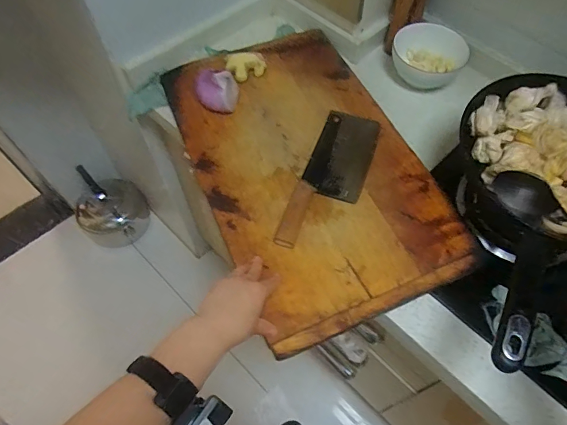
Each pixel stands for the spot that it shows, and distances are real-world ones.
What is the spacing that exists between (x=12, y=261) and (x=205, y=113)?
1386mm

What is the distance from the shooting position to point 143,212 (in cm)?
159.9

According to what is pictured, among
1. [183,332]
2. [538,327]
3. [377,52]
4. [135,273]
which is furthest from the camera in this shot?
[135,273]

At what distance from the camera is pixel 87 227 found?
5.507 ft

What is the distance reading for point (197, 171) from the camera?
0.72 meters

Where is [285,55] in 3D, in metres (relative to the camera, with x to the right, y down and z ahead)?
(0.005, -0.329, 0.868)

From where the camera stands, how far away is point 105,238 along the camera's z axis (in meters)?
1.67

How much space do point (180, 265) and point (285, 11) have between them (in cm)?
108.7

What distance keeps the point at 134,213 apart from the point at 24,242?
0.52 meters

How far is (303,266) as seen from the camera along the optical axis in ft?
2.01

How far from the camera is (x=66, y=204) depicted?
1761 mm

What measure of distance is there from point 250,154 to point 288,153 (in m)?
0.07

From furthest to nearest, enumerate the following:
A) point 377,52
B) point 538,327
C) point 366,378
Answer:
point 366,378, point 377,52, point 538,327

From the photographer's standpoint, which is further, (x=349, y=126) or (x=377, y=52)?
(x=377, y=52)

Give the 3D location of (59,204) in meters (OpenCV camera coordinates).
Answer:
(-0.909, -0.034, 1.750)

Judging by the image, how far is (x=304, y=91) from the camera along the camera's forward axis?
2.650 feet

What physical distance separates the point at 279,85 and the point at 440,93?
13.43 inches

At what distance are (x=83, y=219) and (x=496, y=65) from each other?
58.72 inches

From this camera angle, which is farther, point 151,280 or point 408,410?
point 151,280

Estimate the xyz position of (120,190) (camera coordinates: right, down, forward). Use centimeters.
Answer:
(-58.8, -7.8, 154.6)

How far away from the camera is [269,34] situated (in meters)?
0.99

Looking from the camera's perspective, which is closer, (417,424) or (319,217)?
(319,217)

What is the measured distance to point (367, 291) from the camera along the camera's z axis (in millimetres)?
588
